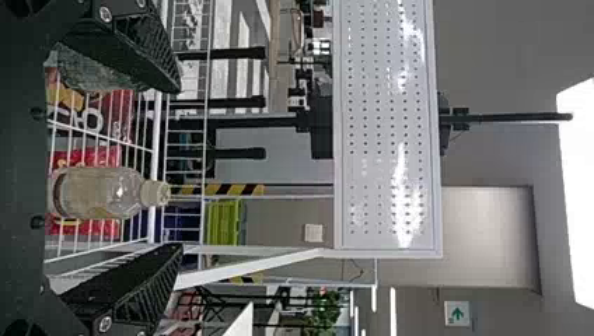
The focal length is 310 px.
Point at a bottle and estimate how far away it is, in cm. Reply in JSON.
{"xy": [98, 192], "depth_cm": 33.5}
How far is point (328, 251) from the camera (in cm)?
53.5
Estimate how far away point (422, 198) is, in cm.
54.2
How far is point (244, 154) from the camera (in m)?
1.78
